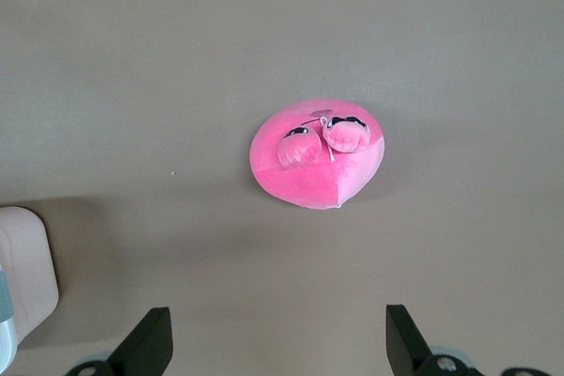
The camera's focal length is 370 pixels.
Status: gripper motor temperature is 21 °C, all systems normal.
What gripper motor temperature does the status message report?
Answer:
21 °C
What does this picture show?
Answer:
A pink plush toy with a face lies on a plain grey surface, with dark gripper fingers at the bottom edge and part of a pale rounded object at the left.
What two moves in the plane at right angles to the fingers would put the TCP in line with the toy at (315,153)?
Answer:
Right by 2.7cm / up by 6.1cm.
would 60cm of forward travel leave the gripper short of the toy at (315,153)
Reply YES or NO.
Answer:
NO.
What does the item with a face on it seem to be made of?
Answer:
It seems to be made of soft plush fabric.
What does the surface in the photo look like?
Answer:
A plain, smooth grey surface
